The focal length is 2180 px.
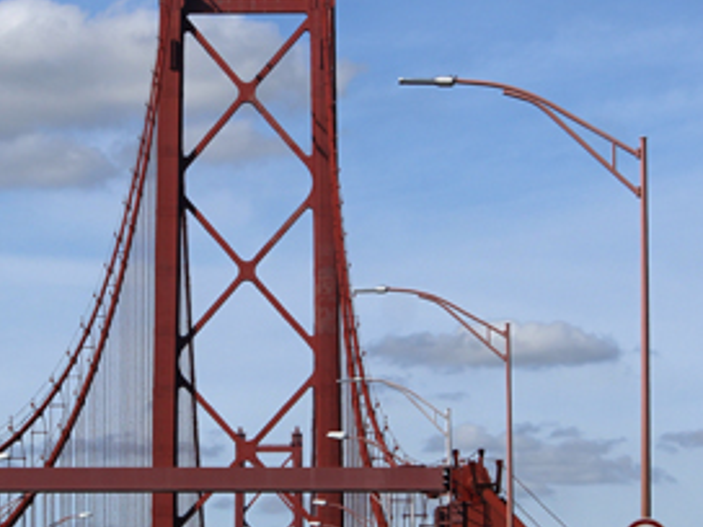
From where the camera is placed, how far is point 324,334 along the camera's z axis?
79506 millimetres

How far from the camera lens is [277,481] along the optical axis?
77045 millimetres

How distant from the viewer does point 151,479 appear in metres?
75.2

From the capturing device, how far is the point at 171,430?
248ft

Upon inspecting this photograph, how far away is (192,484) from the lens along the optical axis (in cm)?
7500

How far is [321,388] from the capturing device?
78195 mm

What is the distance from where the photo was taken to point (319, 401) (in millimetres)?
78550

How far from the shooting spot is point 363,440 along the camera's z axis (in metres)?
79.9
